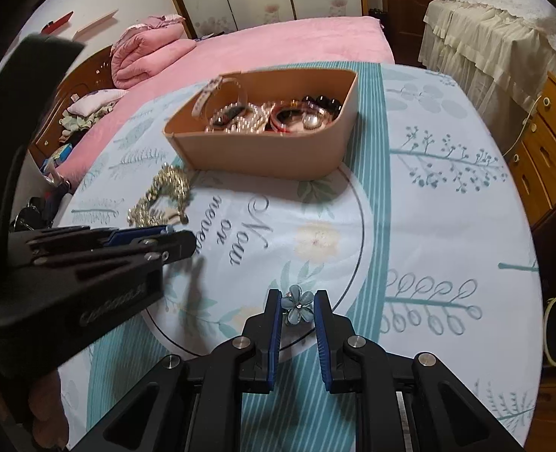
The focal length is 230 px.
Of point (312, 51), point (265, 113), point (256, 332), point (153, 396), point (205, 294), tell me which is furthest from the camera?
point (312, 51)

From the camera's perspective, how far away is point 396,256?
0.436ft

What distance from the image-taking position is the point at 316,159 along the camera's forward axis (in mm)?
162

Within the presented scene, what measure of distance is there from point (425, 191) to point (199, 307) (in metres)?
0.19

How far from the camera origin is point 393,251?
0.14 metres

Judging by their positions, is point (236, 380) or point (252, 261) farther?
point (252, 261)

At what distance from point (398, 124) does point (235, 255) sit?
0.653 ft

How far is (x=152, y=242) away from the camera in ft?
0.35

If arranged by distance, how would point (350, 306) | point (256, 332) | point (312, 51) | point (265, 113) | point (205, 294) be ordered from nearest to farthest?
point (256, 332) → point (350, 306) → point (205, 294) → point (265, 113) → point (312, 51)

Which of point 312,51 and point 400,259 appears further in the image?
point 312,51

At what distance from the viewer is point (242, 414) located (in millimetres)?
104

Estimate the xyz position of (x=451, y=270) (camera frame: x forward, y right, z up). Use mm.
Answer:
(117, 112, -27)

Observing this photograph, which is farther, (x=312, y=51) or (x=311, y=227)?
(x=312, y=51)

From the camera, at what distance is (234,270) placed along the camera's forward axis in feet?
0.51

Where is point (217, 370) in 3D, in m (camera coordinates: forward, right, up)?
(0.063, -0.021, -0.046)

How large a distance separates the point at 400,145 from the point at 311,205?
0.341 ft

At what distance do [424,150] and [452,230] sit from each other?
3.28 inches

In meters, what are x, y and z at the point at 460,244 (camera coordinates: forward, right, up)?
(0.123, 0.126, -0.010)

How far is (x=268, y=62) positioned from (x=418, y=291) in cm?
86.5

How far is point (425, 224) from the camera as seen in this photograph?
13.8 cm

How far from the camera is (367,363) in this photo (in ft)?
0.20

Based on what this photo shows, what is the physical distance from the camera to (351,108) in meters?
0.18

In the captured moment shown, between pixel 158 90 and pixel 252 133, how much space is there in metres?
1.14
